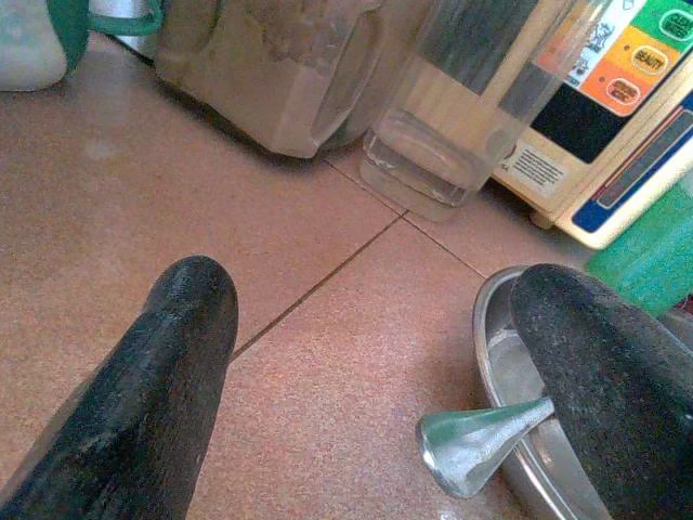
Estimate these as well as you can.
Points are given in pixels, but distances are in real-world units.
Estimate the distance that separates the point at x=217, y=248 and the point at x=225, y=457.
9.0 cm

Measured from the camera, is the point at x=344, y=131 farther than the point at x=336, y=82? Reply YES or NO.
YES

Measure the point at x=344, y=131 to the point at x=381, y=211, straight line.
5.3 cm

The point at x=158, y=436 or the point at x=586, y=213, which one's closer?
the point at x=158, y=436

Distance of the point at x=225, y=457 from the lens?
13.2 cm

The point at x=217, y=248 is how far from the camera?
19.1 cm

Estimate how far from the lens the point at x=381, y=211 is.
27.2 cm

